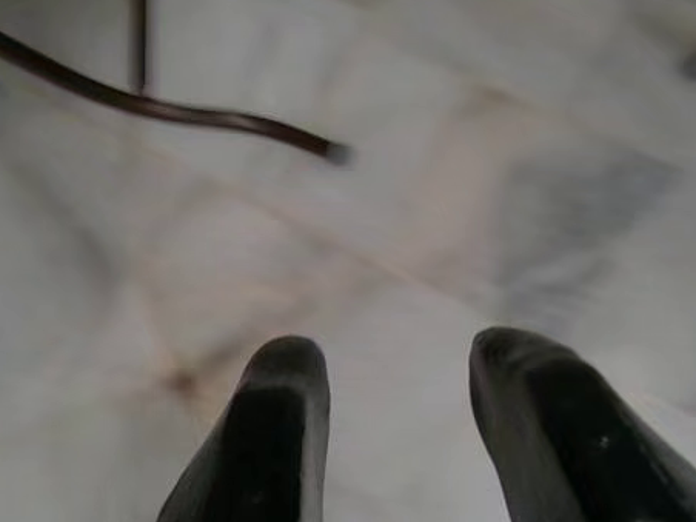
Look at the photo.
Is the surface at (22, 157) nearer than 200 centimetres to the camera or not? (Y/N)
Y
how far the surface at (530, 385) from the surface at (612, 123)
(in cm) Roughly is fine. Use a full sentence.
The direct distance between the surface at (530, 385) and the surface at (612, 123) works out to 77 centimetres.
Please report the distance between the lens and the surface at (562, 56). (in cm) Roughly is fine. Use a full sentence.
In this image, the depth of the surface at (562, 56) is roughly 79 centimetres.
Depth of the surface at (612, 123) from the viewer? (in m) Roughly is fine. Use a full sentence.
The estimated depth of the surface at (612, 123) from the camera is 0.76 metres.
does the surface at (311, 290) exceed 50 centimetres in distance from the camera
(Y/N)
Y
